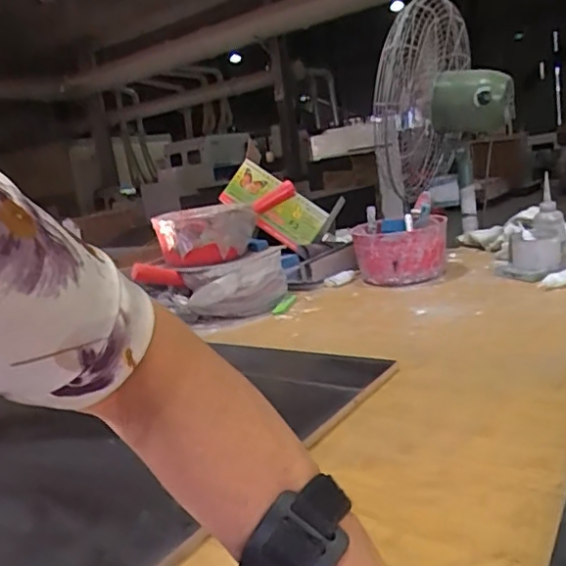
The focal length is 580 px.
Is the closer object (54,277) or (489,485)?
(54,277)

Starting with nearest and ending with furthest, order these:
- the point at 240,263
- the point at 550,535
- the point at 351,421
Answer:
the point at 550,535
the point at 351,421
the point at 240,263

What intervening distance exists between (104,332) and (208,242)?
2.924ft

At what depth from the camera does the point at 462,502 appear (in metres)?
0.465

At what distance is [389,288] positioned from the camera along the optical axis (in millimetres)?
1173

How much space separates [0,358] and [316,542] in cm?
15.2

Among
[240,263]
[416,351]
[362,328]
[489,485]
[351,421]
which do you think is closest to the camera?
[489,485]

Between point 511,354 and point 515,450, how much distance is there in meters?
0.239

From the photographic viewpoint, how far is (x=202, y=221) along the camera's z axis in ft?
3.649

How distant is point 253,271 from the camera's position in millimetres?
1095

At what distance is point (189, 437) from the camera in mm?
264

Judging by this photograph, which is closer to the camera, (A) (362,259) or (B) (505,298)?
(B) (505,298)

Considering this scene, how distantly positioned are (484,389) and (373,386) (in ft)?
0.409

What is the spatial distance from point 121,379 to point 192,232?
0.882 m

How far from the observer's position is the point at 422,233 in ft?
3.743

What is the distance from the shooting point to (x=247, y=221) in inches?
45.20

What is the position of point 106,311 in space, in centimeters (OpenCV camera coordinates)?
(-7.8, 1.3, 25.8)

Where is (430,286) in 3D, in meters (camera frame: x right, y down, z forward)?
(0.285, 0.007, 1.125)

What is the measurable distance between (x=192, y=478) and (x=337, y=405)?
0.402 metres

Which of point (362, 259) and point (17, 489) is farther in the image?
point (362, 259)

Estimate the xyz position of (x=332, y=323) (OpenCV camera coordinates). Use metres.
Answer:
(0.084, 0.069, 0.984)

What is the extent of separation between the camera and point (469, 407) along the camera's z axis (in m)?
0.618

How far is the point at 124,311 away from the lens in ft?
0.878
